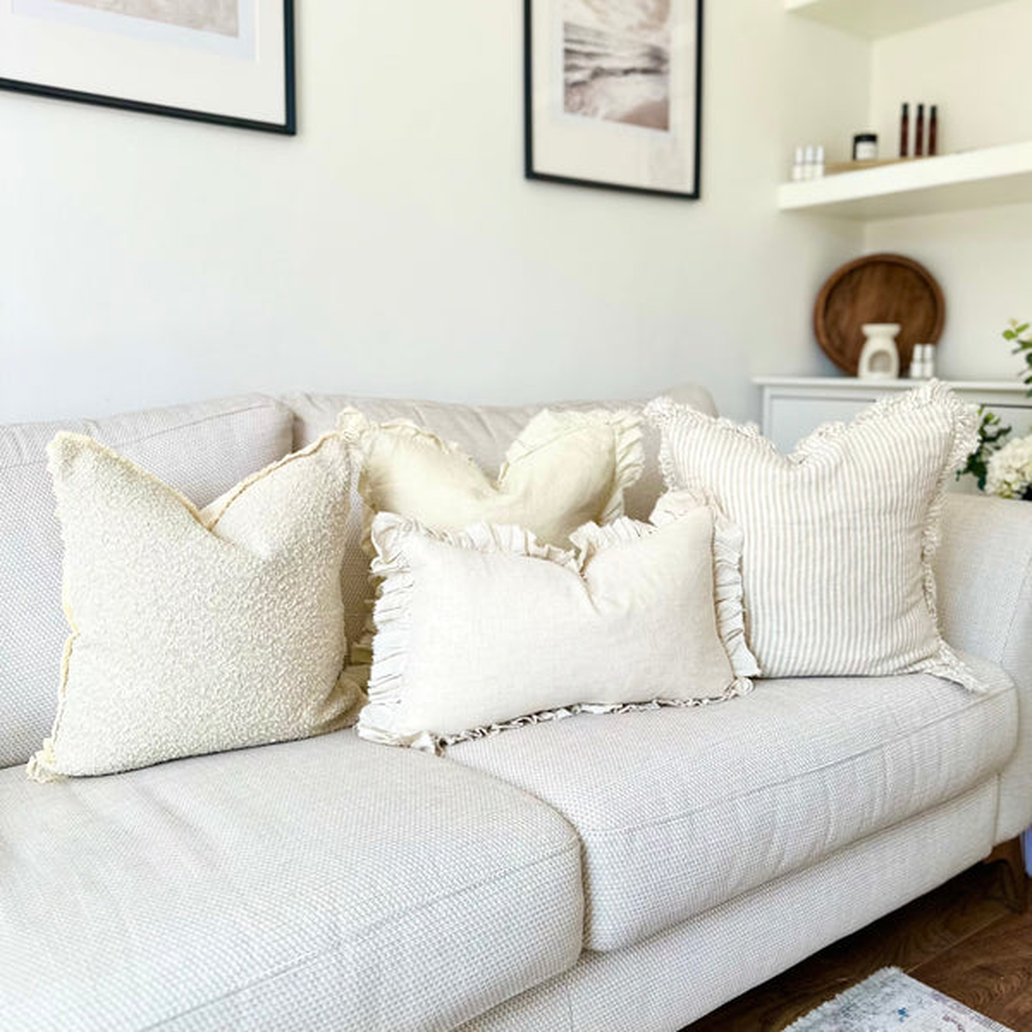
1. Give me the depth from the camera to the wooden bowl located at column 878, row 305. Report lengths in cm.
397.4
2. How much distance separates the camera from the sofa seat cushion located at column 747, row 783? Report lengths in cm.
223.1
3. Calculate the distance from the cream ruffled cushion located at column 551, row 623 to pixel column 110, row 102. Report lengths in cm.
115.5
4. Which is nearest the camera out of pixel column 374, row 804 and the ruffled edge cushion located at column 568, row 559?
pixel column 374, row 804
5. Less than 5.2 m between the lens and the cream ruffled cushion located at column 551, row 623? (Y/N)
Y
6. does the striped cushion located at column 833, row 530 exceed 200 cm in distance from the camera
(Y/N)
Y
